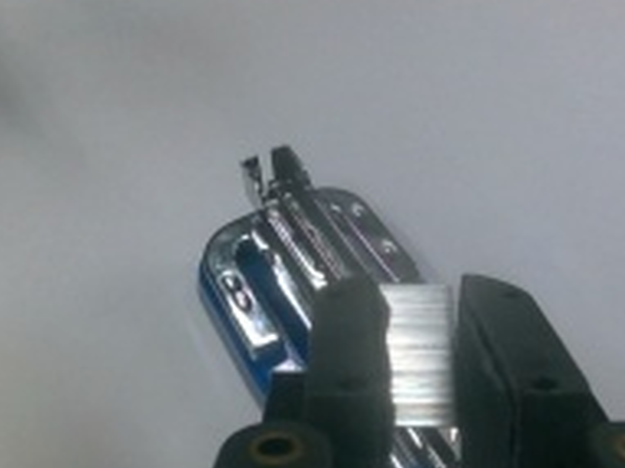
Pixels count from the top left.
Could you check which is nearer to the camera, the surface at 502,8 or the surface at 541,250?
The surface at 541,250
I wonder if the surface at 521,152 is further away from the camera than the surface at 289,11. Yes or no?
No
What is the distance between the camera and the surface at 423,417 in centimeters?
8.9 cm
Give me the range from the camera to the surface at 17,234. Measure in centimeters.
24.7 cm
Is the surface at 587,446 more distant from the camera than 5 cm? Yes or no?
Yes
